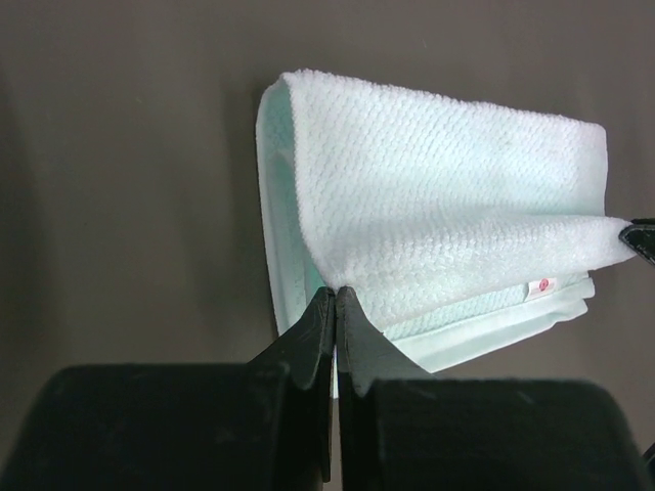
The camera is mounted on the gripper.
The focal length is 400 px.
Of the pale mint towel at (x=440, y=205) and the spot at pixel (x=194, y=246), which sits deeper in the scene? the pale mint towel at (x=440, y=205)
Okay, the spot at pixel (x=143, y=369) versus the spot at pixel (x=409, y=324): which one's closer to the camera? the spot at pixel (x=143, y=369)
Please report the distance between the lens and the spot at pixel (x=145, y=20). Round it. approximately 16 cm
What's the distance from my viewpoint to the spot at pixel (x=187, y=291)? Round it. approximately 17 cm
